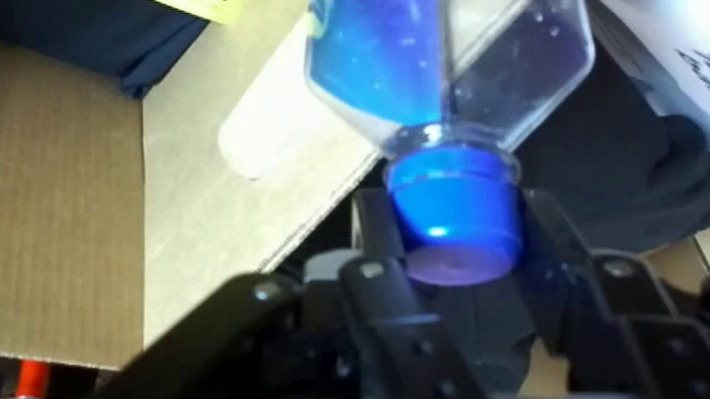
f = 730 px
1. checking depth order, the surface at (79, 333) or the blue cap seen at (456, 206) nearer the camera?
The blue cap seen at (456, 206).
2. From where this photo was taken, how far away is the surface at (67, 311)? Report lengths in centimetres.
35.1 centimetres.
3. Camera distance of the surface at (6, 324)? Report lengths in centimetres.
32.8 centimetres.
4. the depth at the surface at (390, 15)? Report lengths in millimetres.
166 millimetres.
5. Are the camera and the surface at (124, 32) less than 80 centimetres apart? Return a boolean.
True
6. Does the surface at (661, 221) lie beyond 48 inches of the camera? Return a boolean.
False
